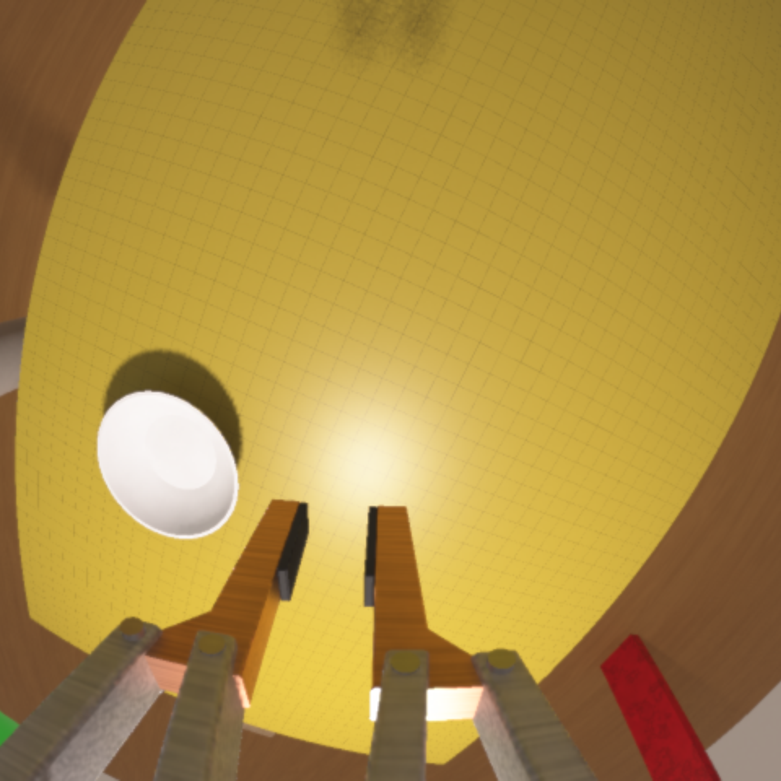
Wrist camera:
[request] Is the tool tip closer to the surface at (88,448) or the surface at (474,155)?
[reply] the surface at (474,155)
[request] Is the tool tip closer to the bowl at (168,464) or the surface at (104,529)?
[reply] the bowl
